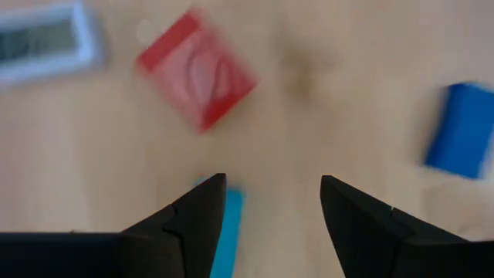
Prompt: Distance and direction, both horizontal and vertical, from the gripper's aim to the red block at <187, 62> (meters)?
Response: left 0.044 metres, then up 0.050 metres

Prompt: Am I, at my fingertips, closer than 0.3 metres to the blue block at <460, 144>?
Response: yes

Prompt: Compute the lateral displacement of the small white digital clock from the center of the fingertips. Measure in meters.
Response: left 0.128 metres

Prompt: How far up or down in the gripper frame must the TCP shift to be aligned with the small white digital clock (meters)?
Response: up 0.062 metres

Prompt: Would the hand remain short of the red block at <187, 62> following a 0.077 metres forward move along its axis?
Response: no

